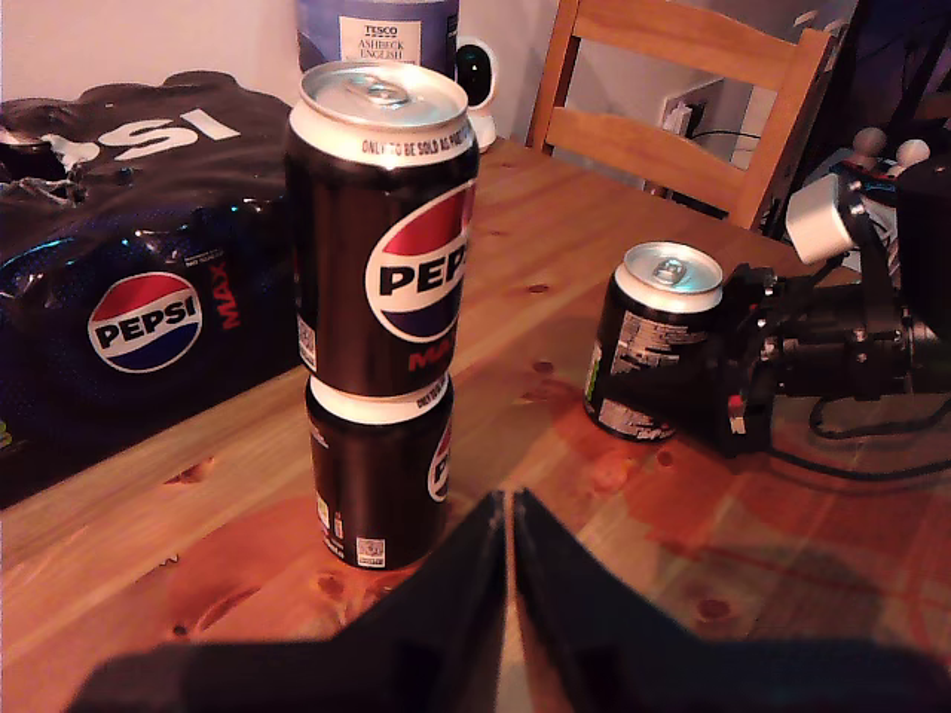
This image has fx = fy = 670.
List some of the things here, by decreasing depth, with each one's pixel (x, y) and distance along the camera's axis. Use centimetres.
1. wooden chair: [691, 36]; 75.4 cm
2. white security camera: [476, 64]; 72.6 cm
3. black pepsi multipack: [146, 263]; 35.3 cm

